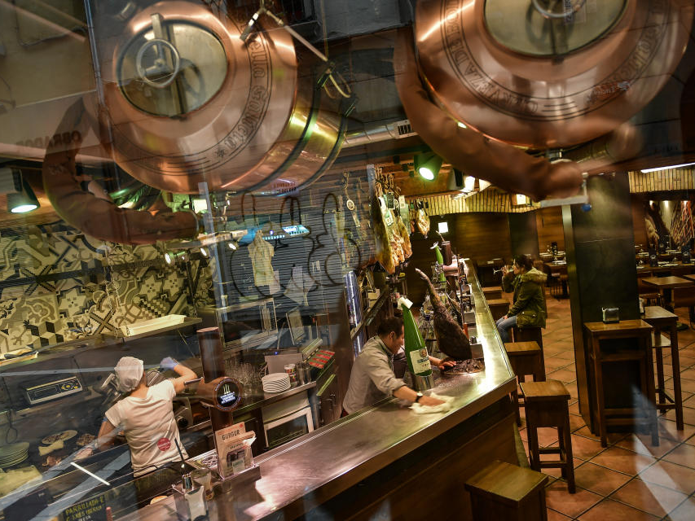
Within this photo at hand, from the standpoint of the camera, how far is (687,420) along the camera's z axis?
366 centimetres

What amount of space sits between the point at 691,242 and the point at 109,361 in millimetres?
4110

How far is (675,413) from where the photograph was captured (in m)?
3.77

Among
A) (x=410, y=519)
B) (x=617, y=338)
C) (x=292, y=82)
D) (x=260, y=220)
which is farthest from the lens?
(x=617, y=338)

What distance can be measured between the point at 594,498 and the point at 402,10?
3.27 metres

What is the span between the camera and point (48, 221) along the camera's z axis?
191cm

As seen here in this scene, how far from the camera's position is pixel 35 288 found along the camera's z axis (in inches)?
139

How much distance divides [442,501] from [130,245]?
1.83 m

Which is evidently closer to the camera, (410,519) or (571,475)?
(410,519)

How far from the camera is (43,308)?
11.7ft

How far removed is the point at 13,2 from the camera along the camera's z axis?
64.9 inches

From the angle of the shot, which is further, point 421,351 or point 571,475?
point 571,475

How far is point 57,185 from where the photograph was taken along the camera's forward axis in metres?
1.66

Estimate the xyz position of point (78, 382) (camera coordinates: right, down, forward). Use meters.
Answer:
(-2.01, 0.91, 3.29)

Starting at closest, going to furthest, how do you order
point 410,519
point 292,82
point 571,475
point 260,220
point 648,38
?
point 648,38 → point 292,82 → point 410,519 → point 260,220 → point 571,475

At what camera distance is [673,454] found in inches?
131

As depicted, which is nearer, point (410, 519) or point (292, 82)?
point (292, 82)

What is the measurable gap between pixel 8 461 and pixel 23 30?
2294 millimetres

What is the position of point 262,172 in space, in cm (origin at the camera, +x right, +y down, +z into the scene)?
(-29, -31, 154)

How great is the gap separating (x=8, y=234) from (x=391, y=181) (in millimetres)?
3015

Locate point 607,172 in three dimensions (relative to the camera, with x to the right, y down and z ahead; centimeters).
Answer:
(80, -27, 137)

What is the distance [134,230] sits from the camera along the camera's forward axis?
172cm

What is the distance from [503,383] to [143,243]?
1917 millimetres
